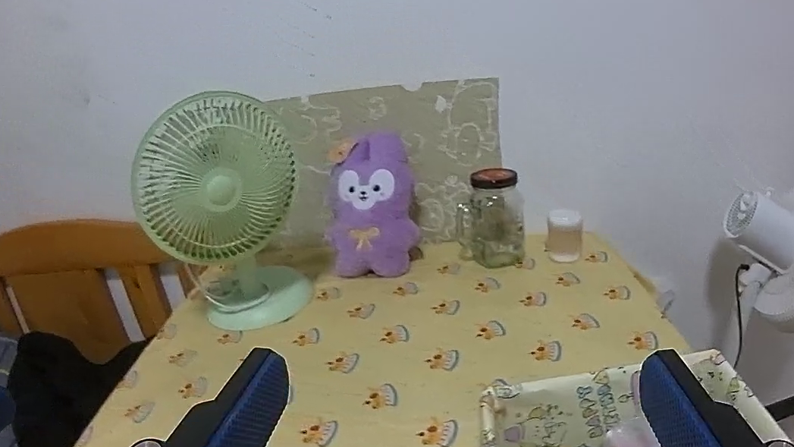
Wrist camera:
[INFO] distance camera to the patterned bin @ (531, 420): 32.4 centimeters.
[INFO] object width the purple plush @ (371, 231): 12.2 centimeters.
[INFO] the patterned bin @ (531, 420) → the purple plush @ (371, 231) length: 43.2 centimeters.
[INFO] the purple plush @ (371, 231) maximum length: 21.6 centimeters.
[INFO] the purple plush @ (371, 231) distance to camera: 68.8 centimeters.
